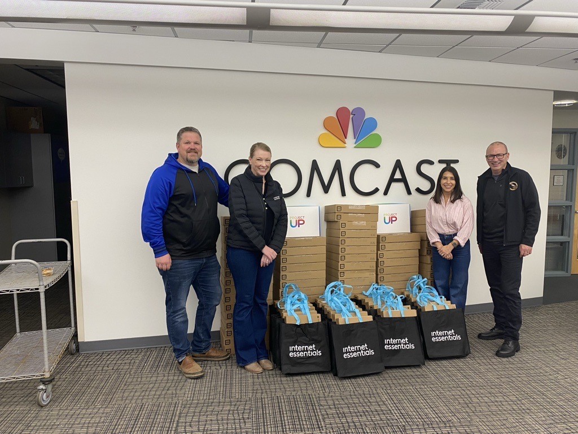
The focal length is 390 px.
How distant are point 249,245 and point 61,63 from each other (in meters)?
2.00

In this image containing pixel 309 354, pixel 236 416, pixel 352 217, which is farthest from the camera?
pixel 352 217

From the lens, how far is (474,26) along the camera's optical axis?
237 centimetres

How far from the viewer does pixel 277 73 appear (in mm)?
3367

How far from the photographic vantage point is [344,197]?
11.9ft

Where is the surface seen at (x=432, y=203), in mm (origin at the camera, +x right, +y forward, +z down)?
(1219, 3342, -113)

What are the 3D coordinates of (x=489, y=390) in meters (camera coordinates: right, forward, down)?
(1.28, 2.53, 1.11)

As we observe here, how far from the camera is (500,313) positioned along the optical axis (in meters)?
3.35

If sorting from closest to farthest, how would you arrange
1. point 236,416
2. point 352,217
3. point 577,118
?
1. point 236,416
2. point 352,217
3. point 577,118

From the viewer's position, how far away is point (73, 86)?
3.00 metres

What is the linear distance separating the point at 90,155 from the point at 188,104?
86cm

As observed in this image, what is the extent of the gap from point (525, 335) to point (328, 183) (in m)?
2.18

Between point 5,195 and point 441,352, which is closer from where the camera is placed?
point 441,352

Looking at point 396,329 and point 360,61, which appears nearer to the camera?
point 396,329

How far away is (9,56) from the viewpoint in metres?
2.84

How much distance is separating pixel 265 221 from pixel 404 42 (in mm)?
1960

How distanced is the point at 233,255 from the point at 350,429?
127 centimetres

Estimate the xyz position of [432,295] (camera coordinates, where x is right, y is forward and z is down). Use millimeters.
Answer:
(1211, 3318, 659)

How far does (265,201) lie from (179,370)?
137 cm

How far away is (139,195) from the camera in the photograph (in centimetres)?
315

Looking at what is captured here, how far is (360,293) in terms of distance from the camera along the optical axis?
3309mm

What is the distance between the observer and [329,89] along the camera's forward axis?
350 cm

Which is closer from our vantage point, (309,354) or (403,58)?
(309,354)
